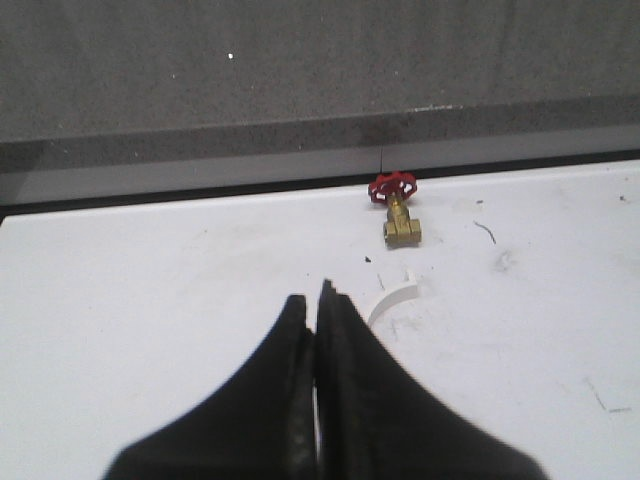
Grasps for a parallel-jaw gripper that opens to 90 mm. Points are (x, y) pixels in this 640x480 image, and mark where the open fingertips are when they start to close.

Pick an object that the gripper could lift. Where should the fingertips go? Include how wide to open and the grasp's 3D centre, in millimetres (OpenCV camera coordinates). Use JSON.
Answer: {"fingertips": [[363, 236], [429, 220]], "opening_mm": 71, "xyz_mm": [77, 11, 495]}

